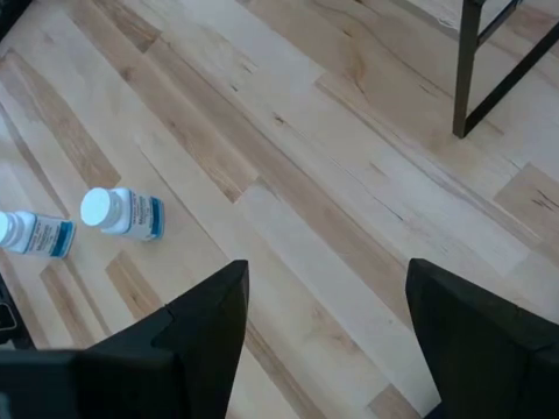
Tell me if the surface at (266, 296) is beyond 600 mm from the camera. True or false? false
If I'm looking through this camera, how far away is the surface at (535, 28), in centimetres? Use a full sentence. From the lens, the surface at (535, 28) is about 33.2 cm away.
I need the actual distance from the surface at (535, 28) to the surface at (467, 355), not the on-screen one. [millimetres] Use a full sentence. A string stretched from the surface at (535, 28) to the surface at (467, 355) would measure 379 mm.
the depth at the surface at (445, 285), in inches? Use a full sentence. Seen from the camera, the surface at (445, 285) lies at a depth of 3.3 in.
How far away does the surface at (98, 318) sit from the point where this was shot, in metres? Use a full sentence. From where the picture was taken, the surface at (98, 318) is about 0.461 m away.
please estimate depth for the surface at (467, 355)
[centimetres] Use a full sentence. The camera is separated from the surface at (467, 355) by 7.3 cm.
